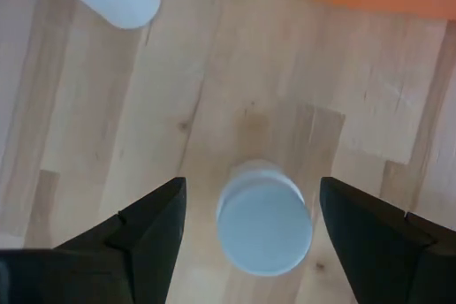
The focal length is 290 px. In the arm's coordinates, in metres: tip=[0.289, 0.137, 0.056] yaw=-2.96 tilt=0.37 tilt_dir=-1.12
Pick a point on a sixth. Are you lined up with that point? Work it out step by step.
Sixth: pixel (262, 217)
Where the gripper would land: (260, 193)
Gap right in the picture: about 0.001 m
Gap up in the picture: about -0.007 m
Picture right, in the arm's axes = (cos(yaw), sin(yaw)) = (cos(-2.96), sin(-2.96)) = (-0.984, -0.181)
Picture up, in the arm's axes = (-sin(yaw), cos(yaw)) = (0.181, -0.984)
Move = gap right * picture right + gap up * picture up = 0.001 * (-0.984, -0.181) + (-0.007) * (0.181, -0.984) = (-0.002, 0.007) m
New position = tip + move = (0.289, 0.137) + (-0.002, 0.007) = (0.287, 0.144) m
Distance to move = sqrt((-0.002)^2 + 0.007^2) = 0.007 m
Lined up (within 0.02 m)? 0.007 < 0.02, so yes
